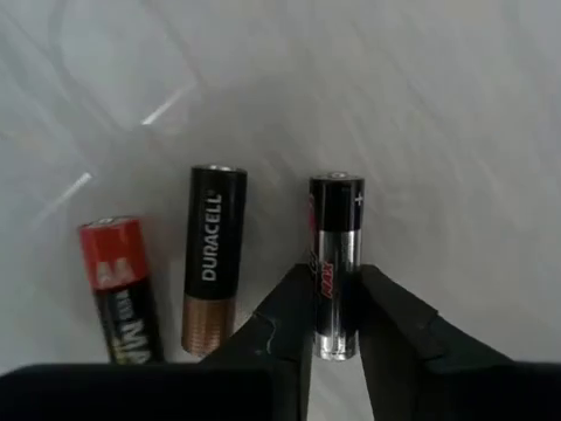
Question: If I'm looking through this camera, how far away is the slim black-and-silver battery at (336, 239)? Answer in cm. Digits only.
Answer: 9.2

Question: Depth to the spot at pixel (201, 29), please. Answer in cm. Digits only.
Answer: 9.8

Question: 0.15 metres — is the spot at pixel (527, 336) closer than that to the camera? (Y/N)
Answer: Y

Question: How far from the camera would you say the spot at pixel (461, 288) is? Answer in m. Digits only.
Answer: 0.115

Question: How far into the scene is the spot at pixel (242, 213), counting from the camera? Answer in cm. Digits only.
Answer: 10.0

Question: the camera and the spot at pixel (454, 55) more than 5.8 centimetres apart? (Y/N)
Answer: Y

